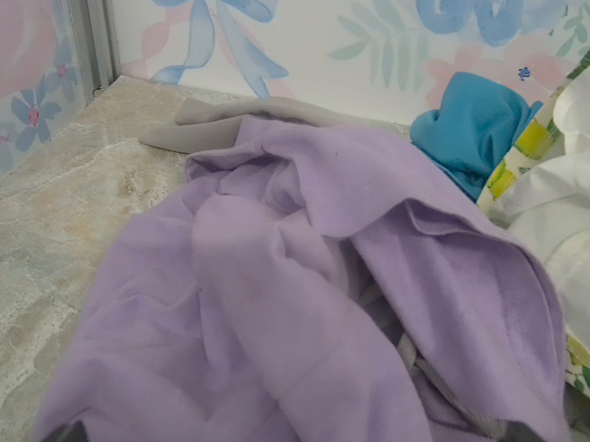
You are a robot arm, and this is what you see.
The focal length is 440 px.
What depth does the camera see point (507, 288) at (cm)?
Around 19.0 cm
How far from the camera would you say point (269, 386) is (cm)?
Around 16.1 cm
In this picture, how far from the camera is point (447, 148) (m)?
Around 0.278 m
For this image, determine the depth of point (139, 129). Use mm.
Around 388 mm
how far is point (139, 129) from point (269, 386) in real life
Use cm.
Around 29.4 cm
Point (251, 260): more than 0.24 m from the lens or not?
No
